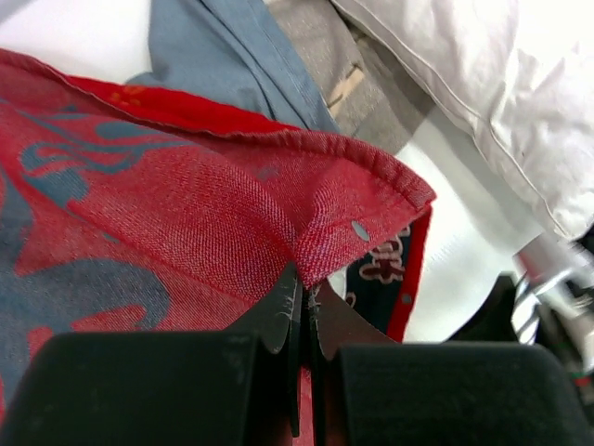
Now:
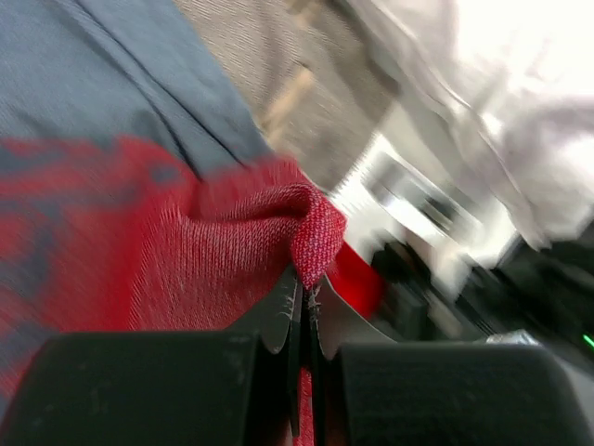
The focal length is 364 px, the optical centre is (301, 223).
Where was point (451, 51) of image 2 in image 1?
[459, 73]
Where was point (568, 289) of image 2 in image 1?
moved
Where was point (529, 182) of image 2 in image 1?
[539, 175]
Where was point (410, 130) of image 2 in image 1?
[446, 148]
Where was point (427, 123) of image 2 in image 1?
[460, 143]
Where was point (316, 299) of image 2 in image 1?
on the gripper
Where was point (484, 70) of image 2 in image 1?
[486, 85]
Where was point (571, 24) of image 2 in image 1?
[543, 49]
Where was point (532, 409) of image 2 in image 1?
on the gripper
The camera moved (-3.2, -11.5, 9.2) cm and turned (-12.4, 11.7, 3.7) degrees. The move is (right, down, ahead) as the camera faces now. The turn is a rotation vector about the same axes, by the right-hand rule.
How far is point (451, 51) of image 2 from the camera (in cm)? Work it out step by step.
Match in image 1: (459, 73)
Lens distortion: small
Corrected for the turn = (459, 73) rotated by (12.4, -11.7, -3.7) degrees = (377, -24)
Disparity in y = -24 - 51 = -75 px
Pixels from centre = -24 - 223 = -247 px
Depth = (focal length * move down - pixels from centre * move ahead) / disparity = (364 * (-11.5) - (-247) * 9.2) / (-75) = (-4186 - (-2272.4)) / (-75) = -1913.6 / (-75) = 25.5 cm
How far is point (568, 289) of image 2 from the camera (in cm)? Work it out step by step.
Match in image 1: it moved, so can't triangulate
Depth ≈ 22.3 cm
